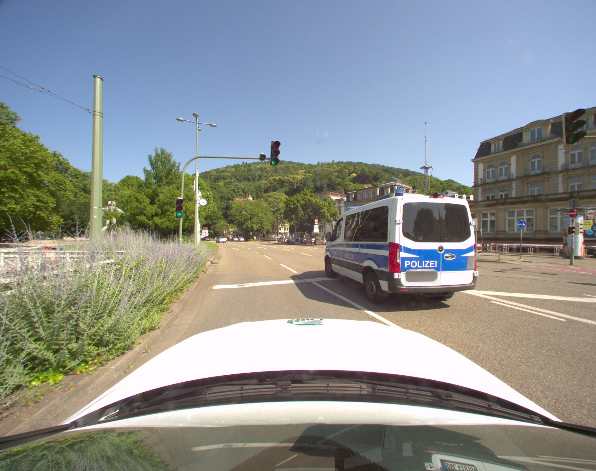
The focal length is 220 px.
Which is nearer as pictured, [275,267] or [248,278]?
[248,278]

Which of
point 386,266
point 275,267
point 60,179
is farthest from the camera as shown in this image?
point 60,179

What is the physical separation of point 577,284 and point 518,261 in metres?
10.5

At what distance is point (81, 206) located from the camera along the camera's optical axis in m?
55.0

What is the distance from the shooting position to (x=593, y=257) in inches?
815

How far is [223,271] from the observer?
983 cm

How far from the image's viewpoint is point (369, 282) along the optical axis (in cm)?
523

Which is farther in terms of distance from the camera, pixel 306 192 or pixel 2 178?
pixel 306 192

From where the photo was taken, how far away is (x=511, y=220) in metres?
34.8

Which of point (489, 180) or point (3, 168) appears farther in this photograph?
point (489, 180)

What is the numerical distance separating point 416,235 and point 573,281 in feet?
29.5

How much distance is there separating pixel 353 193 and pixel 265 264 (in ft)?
165

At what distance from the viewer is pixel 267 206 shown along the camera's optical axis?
261 ft

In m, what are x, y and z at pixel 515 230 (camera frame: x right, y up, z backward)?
(28.44, 0.47, -29.79)

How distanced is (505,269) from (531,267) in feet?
10.0

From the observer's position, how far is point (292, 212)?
39018mm

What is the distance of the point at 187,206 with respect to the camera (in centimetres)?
3752

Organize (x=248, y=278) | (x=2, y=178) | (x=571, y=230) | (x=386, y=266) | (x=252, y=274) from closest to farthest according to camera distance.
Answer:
(x=386, y=266) → (x=248, y=278) → (x=252, y=274) → (x=571, y=230) → (x=2, y=178)

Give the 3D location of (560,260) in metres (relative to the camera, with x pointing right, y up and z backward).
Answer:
(19.90, -2.02, -17.18)

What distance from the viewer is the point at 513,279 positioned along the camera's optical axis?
8.62 meters

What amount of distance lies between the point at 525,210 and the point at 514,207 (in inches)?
45.0

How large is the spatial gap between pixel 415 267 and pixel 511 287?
5277 millimetres

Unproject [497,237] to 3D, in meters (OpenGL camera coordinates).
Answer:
(27.15, -0.45, -30.97)
